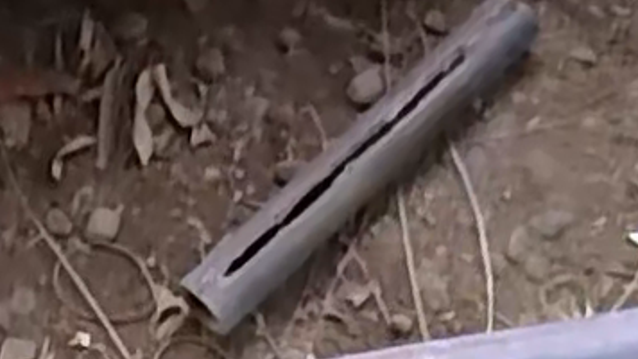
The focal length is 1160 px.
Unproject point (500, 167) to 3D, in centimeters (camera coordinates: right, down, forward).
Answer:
(17.5, -1.1, 112.2)

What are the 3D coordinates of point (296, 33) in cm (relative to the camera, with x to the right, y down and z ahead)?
(-2.4, -15.3, 121.1)

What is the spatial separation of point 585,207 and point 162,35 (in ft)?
1.52

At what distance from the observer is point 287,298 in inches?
41.87

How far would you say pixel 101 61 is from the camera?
1.18m

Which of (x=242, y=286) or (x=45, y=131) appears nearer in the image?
(x=242, y=286)

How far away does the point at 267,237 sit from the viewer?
1.03 meters

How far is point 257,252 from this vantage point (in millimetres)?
1029

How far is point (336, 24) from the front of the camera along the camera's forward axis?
47.67 inches

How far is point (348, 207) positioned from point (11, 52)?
397 mm

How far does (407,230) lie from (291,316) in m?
0.14

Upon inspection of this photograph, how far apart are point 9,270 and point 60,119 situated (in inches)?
6.63

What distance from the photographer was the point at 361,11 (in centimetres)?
122.1

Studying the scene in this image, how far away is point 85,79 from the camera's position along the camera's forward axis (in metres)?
1.18

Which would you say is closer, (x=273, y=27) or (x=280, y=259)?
(x=280, y=259)

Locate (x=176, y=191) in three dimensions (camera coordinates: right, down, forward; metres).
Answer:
(-0.137, 0.011, 1.109)

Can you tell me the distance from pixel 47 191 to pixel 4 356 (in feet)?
0.56

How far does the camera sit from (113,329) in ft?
3.43

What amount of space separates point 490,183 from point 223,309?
0.954 feet

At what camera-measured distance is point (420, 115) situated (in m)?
1.09

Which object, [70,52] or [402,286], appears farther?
[70,52]
